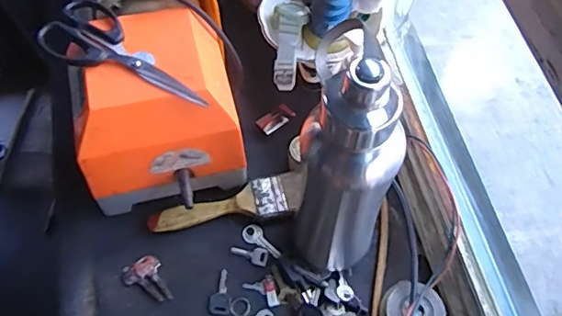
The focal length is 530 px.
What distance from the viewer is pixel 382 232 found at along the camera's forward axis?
1.873 ft

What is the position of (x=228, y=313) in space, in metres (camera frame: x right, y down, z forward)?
(-0.053, 0.156, 0.532)

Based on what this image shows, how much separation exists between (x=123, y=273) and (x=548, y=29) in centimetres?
43.9

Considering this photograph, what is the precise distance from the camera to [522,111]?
5.188ft

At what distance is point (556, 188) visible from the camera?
1456 millimetres

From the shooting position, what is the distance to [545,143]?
58.76 inches

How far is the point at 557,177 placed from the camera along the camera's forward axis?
1.465 meters

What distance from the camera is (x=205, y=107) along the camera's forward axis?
477 mm

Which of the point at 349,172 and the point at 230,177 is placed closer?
the point at 349,172

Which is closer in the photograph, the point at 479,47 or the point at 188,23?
the point at 188,23

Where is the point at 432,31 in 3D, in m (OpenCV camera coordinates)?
(0.477, -0.399, 1.674)

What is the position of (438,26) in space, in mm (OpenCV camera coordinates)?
(496, -415, 1668)

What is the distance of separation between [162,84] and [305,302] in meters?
0.257

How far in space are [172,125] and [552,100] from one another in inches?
54.03

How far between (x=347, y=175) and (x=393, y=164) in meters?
0.036

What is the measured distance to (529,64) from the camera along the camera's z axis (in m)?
1.628

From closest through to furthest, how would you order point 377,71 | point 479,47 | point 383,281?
point 377,71
point 383,281
point 479,47

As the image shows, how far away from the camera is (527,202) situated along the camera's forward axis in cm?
139.1

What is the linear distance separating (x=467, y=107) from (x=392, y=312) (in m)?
1.319

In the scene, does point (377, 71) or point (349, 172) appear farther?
point (349, 172)

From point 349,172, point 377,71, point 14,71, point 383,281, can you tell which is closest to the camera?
point 377,71

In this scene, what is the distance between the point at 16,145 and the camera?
1.148 metres

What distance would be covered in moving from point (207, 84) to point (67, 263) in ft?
0.799
